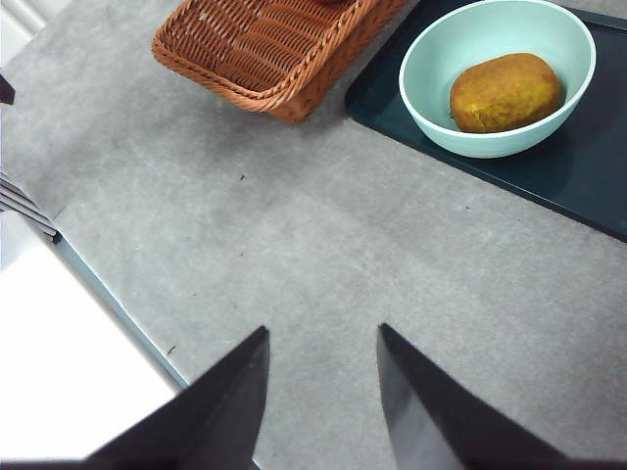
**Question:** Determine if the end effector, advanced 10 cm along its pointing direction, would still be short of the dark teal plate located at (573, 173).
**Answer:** Yes

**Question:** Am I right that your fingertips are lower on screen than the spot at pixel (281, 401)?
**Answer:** No

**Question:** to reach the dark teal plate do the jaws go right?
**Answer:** Yes

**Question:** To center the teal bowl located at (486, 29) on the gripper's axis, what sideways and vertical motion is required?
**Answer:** 12.3 cm to the right, 9.4 cm up

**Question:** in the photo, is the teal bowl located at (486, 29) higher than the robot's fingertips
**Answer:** Yes

